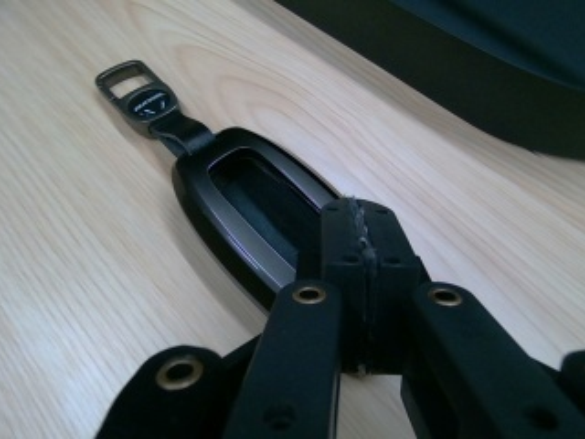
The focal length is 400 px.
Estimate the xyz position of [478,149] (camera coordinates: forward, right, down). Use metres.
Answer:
(0.146, 0.071, -0.027)

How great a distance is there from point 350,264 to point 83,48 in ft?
0.554

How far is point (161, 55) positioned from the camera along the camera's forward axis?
17.8 cm

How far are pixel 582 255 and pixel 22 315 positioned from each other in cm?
17.1

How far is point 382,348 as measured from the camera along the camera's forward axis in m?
0.078

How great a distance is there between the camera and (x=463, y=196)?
0.444 feet

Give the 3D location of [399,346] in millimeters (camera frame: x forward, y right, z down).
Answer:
(78, 21, 25)

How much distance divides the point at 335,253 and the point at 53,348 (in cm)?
8.5

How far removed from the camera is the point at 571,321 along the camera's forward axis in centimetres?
11.1

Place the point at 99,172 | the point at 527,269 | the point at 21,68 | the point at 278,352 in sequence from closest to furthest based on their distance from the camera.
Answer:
the point at 278,352 < the point at 527,269 < the point at 99,172 < the point at 21,68

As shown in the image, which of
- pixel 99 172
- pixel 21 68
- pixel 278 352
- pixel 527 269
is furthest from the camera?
pixel 21 68

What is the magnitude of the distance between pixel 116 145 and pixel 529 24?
0.194 metres

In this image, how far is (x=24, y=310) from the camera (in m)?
0.119

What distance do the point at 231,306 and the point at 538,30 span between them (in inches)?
7.43

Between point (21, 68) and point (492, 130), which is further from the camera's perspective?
point (21, 68)

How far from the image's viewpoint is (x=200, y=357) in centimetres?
6.2

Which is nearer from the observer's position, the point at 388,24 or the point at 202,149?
the point at 202,149

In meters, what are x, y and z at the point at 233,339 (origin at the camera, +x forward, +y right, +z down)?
(0.111, -0.016, 0.033)

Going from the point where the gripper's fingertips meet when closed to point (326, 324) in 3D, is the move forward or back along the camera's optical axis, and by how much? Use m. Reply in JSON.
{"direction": "back", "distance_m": 0.046}

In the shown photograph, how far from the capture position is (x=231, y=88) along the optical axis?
0.166m

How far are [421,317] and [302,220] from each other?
0.165 feet

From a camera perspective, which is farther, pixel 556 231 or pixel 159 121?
pixel 159 121

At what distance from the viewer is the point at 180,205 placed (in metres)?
0.136

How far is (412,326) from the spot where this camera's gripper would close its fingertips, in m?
0.042

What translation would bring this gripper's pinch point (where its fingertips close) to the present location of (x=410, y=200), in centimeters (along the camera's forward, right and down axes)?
(2.4, 2.4, -1.3)

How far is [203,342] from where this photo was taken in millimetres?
112

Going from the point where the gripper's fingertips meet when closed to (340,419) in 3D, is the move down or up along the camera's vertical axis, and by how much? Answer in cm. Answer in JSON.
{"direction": "down", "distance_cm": 4.4}
